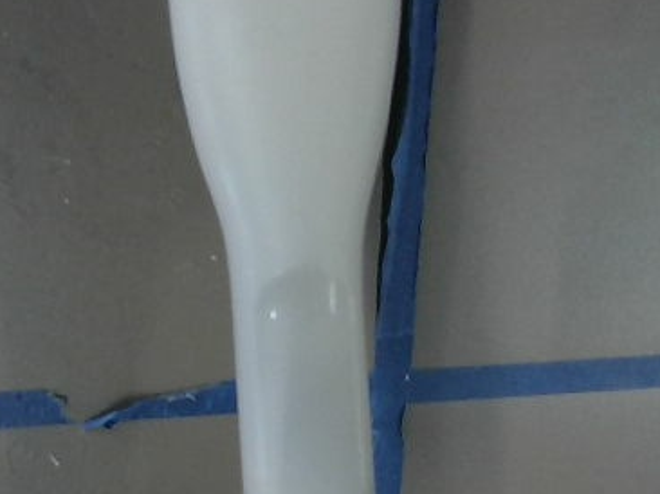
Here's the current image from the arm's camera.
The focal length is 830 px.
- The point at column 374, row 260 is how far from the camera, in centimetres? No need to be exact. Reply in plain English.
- 21cm, roughly.
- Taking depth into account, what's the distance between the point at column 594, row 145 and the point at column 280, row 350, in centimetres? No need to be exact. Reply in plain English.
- I'd say 11cm.
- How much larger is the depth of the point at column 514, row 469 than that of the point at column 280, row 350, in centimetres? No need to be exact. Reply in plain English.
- Around 9cm deeper.
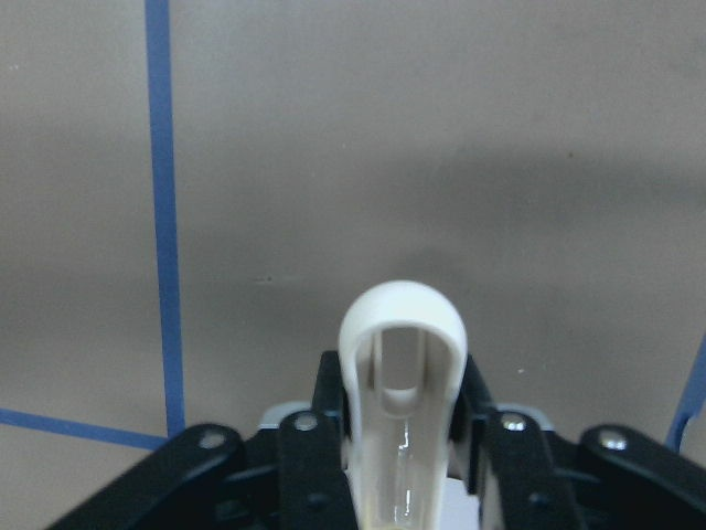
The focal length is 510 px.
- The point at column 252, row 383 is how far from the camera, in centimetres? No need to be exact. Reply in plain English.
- 25cm, roughly.
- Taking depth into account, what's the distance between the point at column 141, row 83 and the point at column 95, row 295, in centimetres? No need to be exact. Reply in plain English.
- I'd say 10cm.
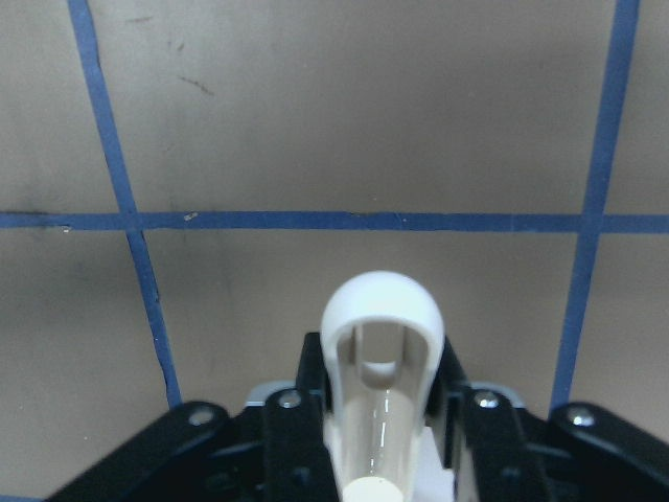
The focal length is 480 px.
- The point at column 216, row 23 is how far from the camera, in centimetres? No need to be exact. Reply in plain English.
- 23cm, roughly.
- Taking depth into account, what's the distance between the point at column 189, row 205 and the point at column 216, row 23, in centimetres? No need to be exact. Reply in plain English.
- I'd say 9cm.
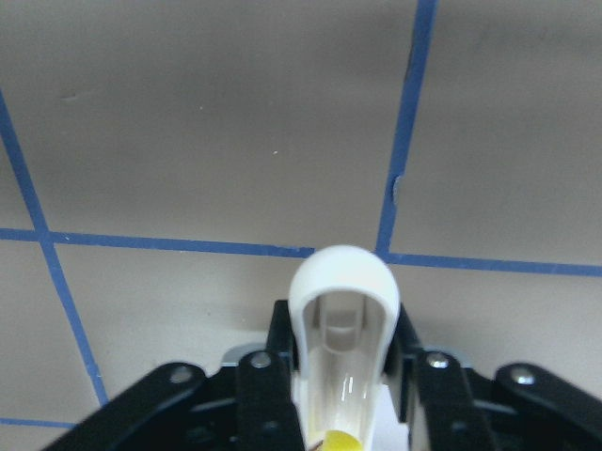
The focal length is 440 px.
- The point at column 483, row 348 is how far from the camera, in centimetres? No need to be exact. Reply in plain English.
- 34cm, roughly.
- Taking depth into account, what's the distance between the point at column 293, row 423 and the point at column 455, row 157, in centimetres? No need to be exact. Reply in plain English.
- I'd say 21cm.
